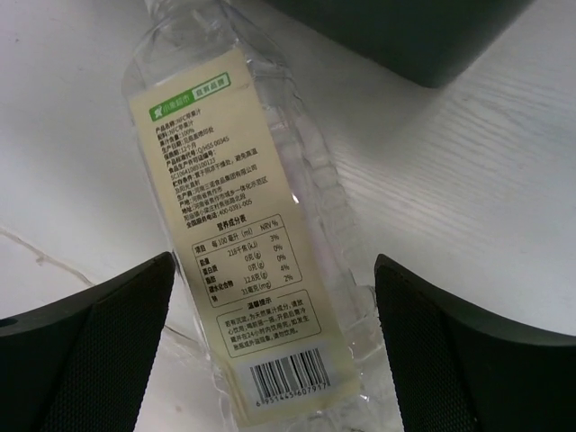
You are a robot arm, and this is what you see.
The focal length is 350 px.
quick q: the spot at pixel (308, 105) farther from cam than the cream label @ (229, 216)? Write 1 for yes and 0 for no.
1
How far away does the spot at pixel (239, 321) sit from the point where this was shot? Answer in centimetres.
13.1 cm
need distance the spot at pixel (445, 391) to the cream label @ (229, 216)
Answer in centimetres.
8.7 cm
